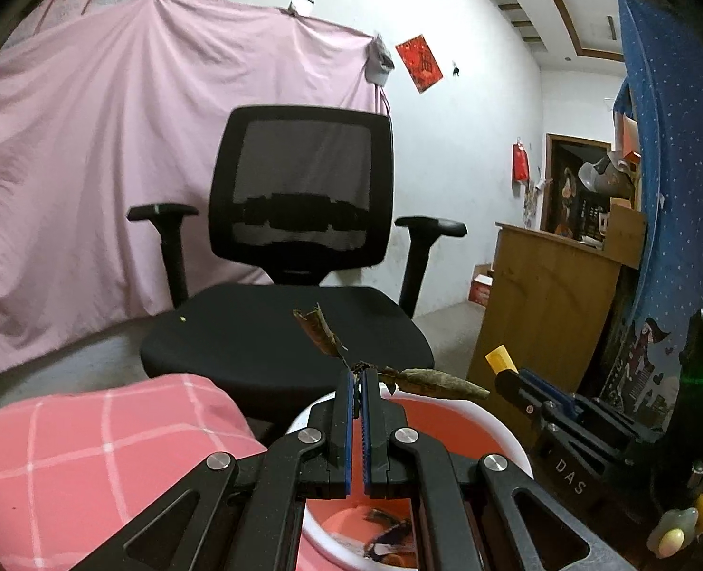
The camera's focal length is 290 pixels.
**Question:** How far from the camera would you say pixel (545,388) is? Answer in a sentence.
**Answer:** I'd say 152 mm.

**Question:** Is a black office chair in the frame? Reply YES or NO.
**Answer:** YES

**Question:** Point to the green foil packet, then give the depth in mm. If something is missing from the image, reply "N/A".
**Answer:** N/A

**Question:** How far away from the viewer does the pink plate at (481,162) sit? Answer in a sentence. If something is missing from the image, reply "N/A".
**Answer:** N/A

**Question:** How far does the camera sit from pixel (319,203)? Tell me briefly.
**Answer:** Depth: 726 mm.

